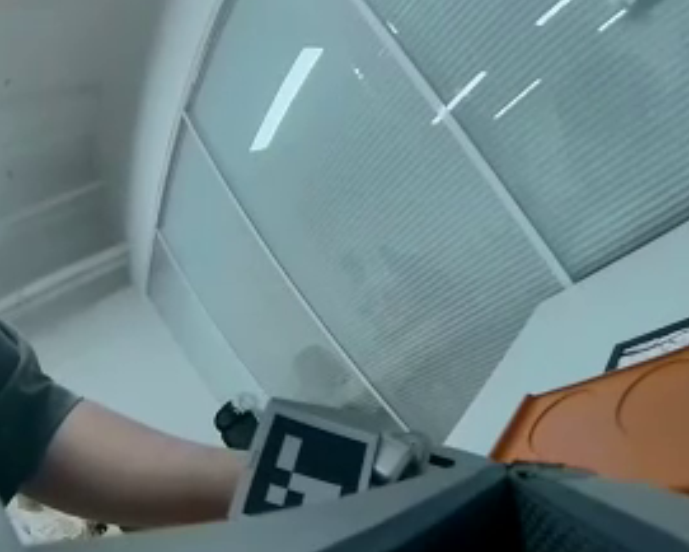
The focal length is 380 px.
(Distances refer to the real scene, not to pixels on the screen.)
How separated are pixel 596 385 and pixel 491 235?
0.77 meters

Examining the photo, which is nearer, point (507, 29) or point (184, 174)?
point (507, 29)

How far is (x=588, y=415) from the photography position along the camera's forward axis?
273 mm

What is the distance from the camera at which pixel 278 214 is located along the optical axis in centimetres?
169.0

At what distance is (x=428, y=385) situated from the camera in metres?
1.47

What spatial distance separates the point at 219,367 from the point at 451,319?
88.67 inches

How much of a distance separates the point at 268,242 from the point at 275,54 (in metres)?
0.79

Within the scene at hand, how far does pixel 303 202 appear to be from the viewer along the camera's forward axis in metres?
1.54

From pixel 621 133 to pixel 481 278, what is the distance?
0.58 metres

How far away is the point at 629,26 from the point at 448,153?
566 mm

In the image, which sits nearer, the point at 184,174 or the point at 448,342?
the point at 448,342

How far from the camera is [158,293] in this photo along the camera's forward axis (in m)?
3.33

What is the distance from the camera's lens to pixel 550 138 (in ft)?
2.61

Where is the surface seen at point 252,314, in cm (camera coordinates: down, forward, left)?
(20.4, 221.6, 50.0)

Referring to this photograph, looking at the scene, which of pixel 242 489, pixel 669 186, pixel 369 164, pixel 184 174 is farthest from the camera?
pixel 184 174

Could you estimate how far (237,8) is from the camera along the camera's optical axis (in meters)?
1.44

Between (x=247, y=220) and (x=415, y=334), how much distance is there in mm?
961

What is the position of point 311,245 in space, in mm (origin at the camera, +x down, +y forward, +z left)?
(-121, 1609, 133)

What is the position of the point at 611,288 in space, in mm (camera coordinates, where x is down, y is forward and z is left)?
(28, 631, -519)

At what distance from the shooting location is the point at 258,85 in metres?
1.49

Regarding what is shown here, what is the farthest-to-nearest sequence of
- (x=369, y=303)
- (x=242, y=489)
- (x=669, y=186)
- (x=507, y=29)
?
(x=369, y=303) → (x=507, y=29) → (x=669, y=186) → (x=242, y=489)

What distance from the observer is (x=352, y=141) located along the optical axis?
1246mm

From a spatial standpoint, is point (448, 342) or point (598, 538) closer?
point (598, 538)
